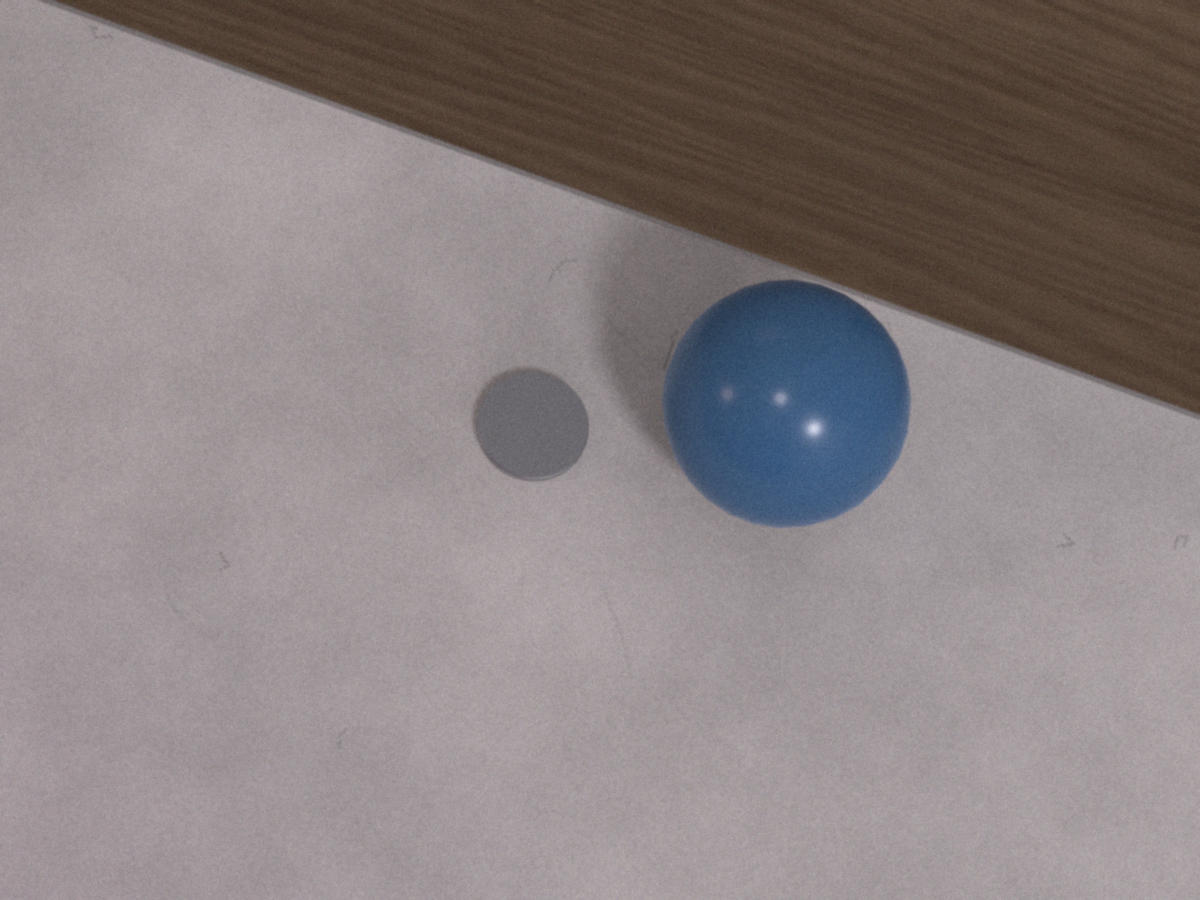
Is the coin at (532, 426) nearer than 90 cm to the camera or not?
Yes

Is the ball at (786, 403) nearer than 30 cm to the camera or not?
No

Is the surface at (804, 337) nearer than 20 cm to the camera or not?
No

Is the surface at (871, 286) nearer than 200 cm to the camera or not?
Yes

